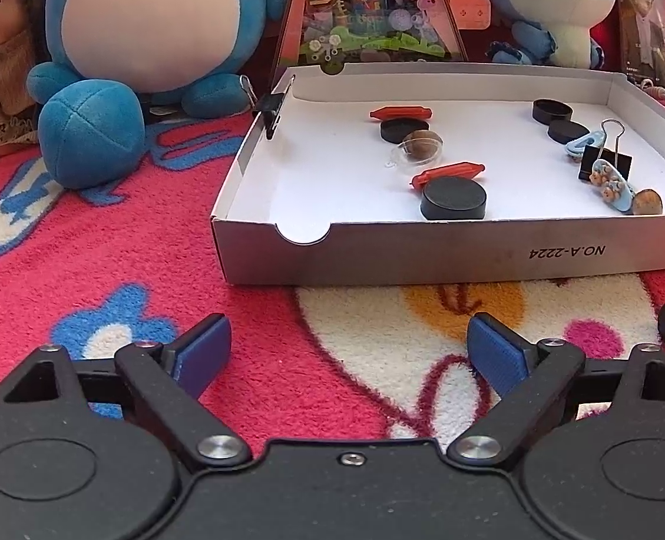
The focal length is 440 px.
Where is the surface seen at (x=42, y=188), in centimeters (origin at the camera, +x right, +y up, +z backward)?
(-21.1, 5.1, -26.4)

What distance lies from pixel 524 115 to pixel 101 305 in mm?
323

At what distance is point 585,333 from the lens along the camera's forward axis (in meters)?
0.16

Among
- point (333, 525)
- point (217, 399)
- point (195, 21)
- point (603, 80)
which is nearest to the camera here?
point (333, 525)

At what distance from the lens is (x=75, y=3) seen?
0.25 meters

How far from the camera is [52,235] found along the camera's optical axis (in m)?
0.23

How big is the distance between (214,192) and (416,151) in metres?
0.12

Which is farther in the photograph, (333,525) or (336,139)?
(336,139)

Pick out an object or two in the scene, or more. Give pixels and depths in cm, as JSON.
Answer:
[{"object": "black binder clip", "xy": [619, 164], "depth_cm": 22.3}, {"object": "nut", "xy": [647, 202], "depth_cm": 19.5}, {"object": "red blanket", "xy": [61, 242], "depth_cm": 22.4}, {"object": "white cardboard tray", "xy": [532, 247], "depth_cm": 16.7}]

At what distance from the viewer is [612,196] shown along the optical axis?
8.48 inches

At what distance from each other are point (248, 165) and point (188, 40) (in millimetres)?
154

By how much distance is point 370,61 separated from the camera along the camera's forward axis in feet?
1.14

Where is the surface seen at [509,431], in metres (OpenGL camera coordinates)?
(0.029, -0.028, -0.066)

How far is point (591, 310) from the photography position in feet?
0.54

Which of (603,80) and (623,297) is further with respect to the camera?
(603,80)

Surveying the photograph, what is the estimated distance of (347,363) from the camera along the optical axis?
160 millimetres

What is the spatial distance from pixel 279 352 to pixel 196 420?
0.10 meters

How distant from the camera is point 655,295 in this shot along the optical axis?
0.17m
